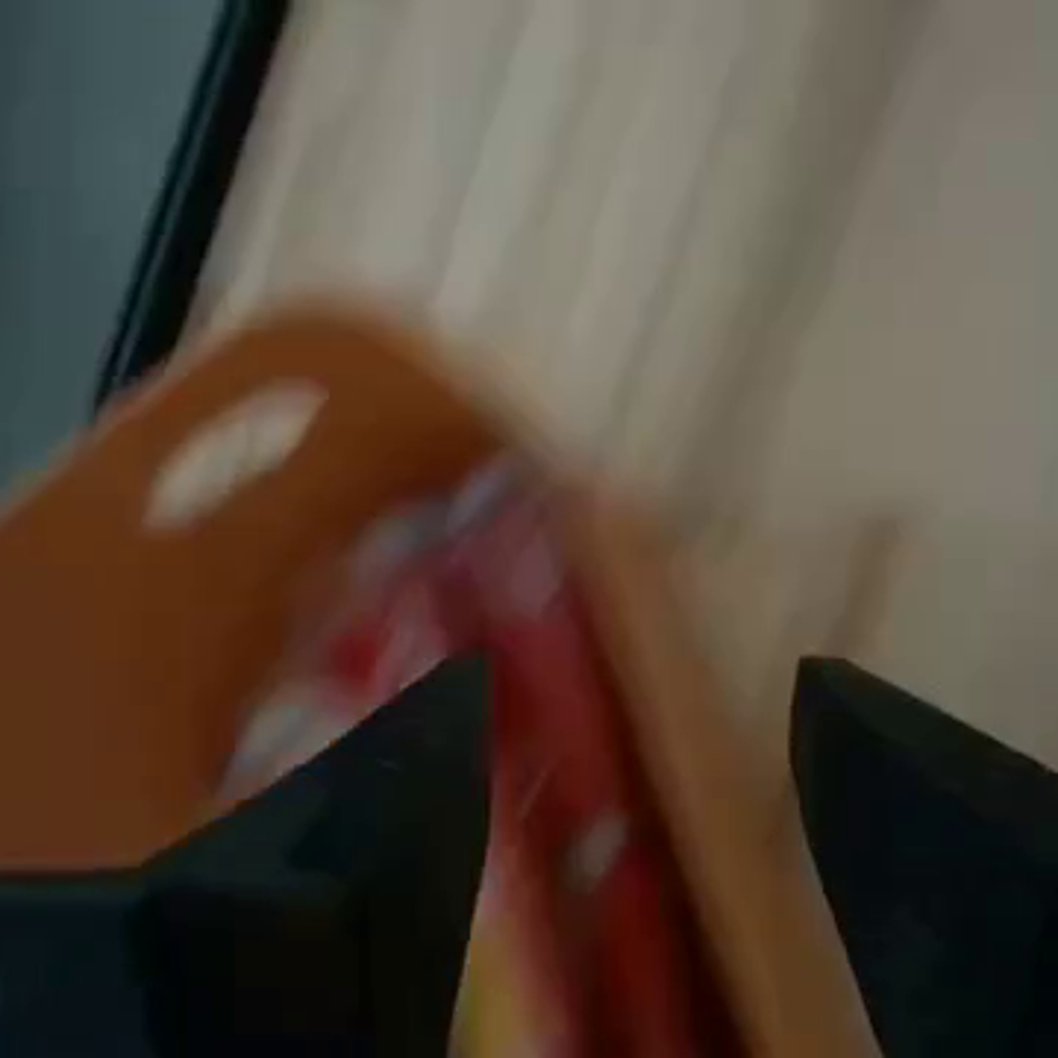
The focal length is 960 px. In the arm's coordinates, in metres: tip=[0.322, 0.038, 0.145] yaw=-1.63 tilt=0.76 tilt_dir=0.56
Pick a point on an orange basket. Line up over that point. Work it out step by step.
Orange basket: at (66, 677)
Spot straight below the gripper: (915, 747)
Error right in the image ≈ -0.209 m
Error up in the image ≈ 0.019 m
Image right, in the arm's axes = (cos(yaw), sin(yaw)) = (cos(-1.63), sin(-1.63)) = (-0.059, -0.998)
Image up, in the arm's axes = (-sin(yaw), cos(yaw)) = (0.998, -0.059)
Move = error right × image right + error up × image up = -0.209 × (-0.059, -0.998) + 0.019 × (0.998, -0.059) = (0.031, 0.207) m
Target = tip + move = (0.322, 0.038) + (0.031, 0.207) = (0.353, 0.245) m
Distance to move = √(0.031² + 0.207²) = 0.209 m
Lined up already (within 0.02 m)? 0.209 ≥ 0.02, so no
